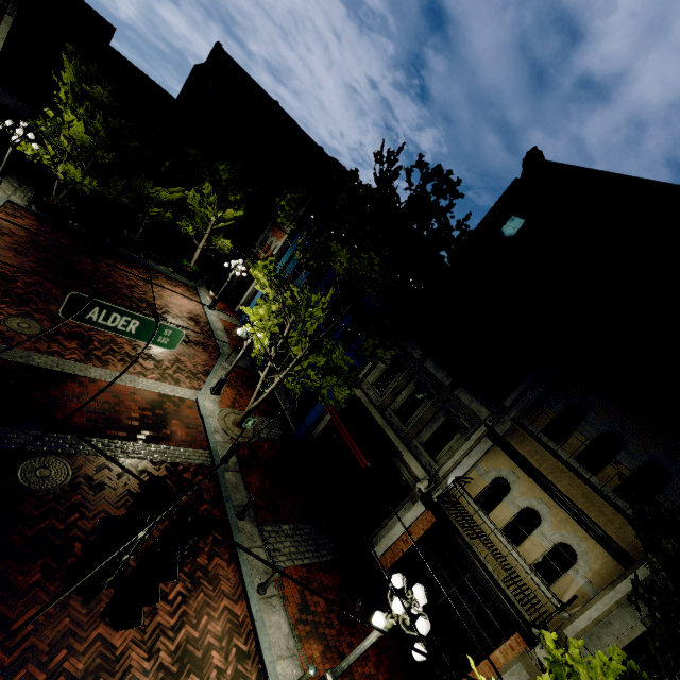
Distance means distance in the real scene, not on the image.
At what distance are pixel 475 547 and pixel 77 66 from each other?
24.5 m

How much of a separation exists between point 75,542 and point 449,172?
12005 millimetres

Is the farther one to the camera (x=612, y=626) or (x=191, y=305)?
(x=191, y=305)

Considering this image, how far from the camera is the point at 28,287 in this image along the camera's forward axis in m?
12.4

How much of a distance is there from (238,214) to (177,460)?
16.7m

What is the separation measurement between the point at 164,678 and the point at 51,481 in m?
4.59

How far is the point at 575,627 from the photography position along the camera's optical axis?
24.6 feet

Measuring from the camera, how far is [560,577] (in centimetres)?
832

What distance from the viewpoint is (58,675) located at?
17.5 ft

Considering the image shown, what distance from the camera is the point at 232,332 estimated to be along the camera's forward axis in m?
20.4

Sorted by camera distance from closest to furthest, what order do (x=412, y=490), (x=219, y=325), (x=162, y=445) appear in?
1. (x=162, y=445)
2. (x=412, y=490)
3. (x=219, y=325)

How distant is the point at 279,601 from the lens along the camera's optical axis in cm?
841

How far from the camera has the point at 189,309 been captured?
19.5 metres

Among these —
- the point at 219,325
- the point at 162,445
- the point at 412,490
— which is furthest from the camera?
the point at 219,325

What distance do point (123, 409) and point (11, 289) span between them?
6.20 meters

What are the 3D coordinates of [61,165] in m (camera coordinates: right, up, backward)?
(-13.42, 8.41, -16.36)

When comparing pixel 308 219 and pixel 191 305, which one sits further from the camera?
pixel 191 305

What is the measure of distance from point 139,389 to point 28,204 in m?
13.3

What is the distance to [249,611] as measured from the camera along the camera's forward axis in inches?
310

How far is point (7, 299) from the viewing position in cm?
1126

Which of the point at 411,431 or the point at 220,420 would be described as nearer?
the point at 411,431

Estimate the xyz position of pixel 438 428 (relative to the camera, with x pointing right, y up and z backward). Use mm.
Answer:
(3302, -2980, -11422)

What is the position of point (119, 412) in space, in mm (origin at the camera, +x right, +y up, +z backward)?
(-6667, -2201, -10281)
